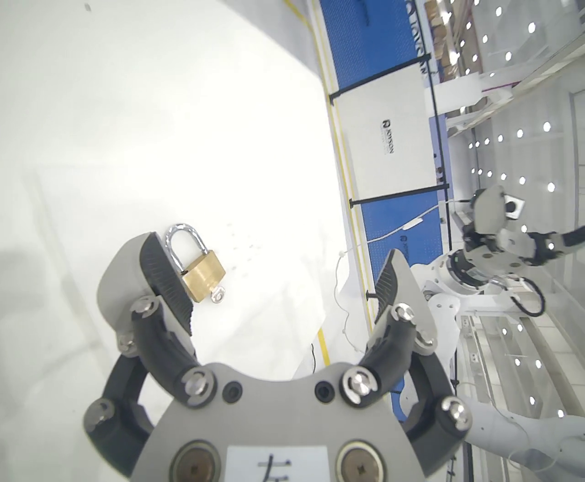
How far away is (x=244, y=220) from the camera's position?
11.37 inches

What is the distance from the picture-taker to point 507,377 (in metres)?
3.562

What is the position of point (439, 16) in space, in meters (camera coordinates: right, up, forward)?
(3.055, 4.431, 3.787)

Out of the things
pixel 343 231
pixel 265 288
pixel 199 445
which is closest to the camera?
pixel 199 445

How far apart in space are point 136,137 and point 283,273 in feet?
0.876

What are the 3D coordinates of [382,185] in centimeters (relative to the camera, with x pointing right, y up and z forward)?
(130.1, 74.2, 285.1)

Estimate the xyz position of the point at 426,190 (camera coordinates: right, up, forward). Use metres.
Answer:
(1.745, 0.629, 2.626)

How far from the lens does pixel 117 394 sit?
0.069m

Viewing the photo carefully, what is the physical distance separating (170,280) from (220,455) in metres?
0.070

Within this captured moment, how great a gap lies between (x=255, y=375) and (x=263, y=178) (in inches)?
11.22

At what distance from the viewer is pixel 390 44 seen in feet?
7.570

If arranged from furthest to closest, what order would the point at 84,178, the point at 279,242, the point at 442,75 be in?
the point at 442,75 → the point at 279,242 → the point at 84,178

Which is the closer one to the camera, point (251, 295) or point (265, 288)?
point (251, 295)

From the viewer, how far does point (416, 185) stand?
8.744 ft

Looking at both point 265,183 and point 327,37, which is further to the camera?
point 327,37

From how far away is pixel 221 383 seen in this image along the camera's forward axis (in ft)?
0.199

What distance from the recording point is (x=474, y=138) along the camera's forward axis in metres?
4.820

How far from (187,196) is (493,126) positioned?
700.4cm

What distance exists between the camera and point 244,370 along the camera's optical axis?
282 mm

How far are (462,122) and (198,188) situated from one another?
256.08 inches

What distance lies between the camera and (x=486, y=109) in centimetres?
425.4

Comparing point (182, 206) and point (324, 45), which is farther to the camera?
point (324, 45)

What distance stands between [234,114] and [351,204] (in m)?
3.016
